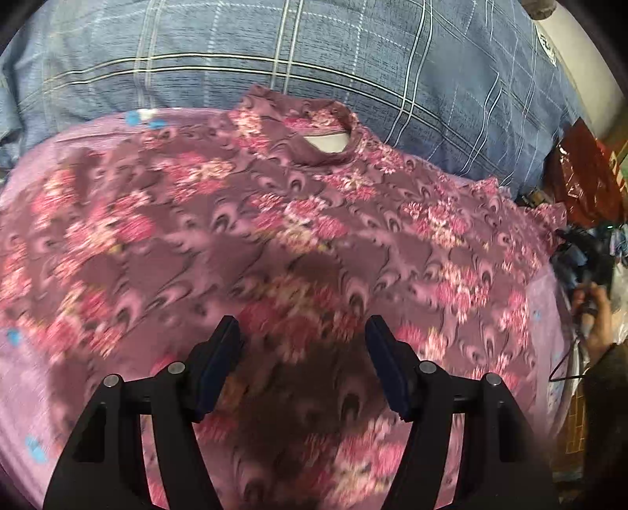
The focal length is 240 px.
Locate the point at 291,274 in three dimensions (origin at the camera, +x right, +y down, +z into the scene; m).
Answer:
(-0.008, 0.008, 0.133)

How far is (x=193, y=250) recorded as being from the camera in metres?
0.13

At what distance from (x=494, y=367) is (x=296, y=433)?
165 mm

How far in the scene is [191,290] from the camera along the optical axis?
119 millimetres

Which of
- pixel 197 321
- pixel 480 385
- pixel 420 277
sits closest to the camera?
pixel 480 385

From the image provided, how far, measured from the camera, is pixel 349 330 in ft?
0.41

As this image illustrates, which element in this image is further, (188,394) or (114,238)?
(114,238)

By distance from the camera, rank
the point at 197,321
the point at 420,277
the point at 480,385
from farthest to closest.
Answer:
the point at 420,277 → the point at 197,321 → the point at 480,385

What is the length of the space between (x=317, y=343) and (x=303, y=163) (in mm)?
145

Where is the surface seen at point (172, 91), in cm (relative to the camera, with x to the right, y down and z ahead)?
(-14.7, -18.6, 18.7)

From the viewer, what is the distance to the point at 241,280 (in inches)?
4.97

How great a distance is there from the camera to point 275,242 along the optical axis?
143 millimetres

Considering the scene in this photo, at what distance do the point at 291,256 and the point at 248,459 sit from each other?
11.2 centimetres

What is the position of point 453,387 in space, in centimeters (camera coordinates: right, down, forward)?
(5.3, 4.6, 6.6)

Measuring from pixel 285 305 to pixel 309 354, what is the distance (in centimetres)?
2.8

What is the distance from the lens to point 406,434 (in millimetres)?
98

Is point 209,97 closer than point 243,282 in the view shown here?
No

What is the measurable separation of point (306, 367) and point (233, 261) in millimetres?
70

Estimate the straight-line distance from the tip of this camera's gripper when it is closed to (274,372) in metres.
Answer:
0.04

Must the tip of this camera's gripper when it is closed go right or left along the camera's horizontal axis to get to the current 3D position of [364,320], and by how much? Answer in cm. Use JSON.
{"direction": "right", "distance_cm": 3.3}

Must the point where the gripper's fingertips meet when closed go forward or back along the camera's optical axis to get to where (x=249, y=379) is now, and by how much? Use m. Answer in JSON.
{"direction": "back", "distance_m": 0.031}

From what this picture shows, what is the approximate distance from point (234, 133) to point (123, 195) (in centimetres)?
10.6

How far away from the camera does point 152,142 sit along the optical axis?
166 millimetres

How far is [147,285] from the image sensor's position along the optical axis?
11.4 cm

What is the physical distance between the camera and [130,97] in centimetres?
17.1

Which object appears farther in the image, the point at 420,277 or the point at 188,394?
the point at 420,277

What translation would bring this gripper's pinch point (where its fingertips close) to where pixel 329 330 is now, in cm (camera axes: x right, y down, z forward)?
(1.3, 0.2, -0.9)
